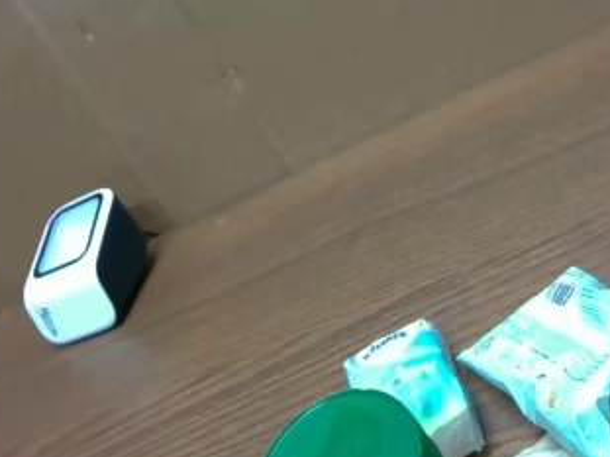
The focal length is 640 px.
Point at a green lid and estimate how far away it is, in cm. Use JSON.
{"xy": [352, 454], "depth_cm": 21.7}
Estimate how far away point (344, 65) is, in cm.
60.9
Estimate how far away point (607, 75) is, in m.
0.50
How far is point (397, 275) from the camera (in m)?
0.43
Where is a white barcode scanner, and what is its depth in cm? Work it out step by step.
Location: (87, 275)
Opposite edges: (25, 297), (144, 238)
Apparent span = √((144 - 25)² + (297 - 238)²) = 133 px
Real span ≈ 12.1 cm
Depth = focal length × real span / apparent span = 640 × 12.1 / 133 = 58.2 cm
